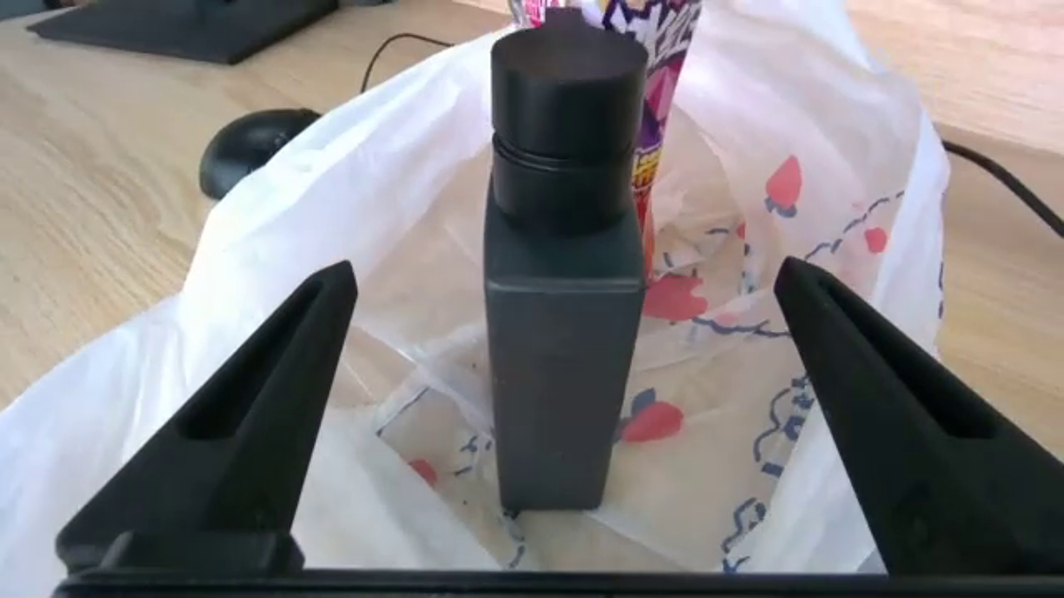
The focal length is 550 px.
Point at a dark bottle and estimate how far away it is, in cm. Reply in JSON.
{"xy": [562, 399], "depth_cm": 12.7}
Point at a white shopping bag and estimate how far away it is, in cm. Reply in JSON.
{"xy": [300, 216], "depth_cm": 20.3}
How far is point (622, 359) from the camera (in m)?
0.117
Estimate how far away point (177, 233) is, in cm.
30.1
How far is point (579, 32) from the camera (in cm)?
10.7
